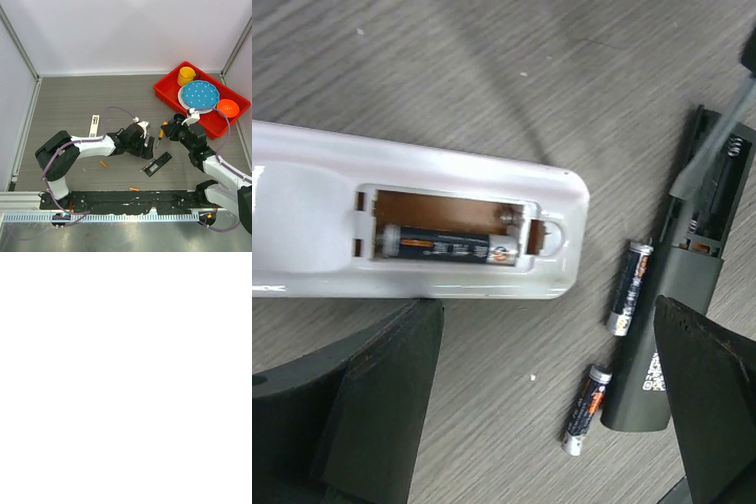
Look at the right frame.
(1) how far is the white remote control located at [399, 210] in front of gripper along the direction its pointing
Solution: 0.007 metres
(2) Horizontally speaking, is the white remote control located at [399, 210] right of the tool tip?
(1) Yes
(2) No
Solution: 2
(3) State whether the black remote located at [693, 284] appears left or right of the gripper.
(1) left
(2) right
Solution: 2
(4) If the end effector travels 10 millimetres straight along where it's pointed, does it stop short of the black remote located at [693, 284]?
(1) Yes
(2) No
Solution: 1
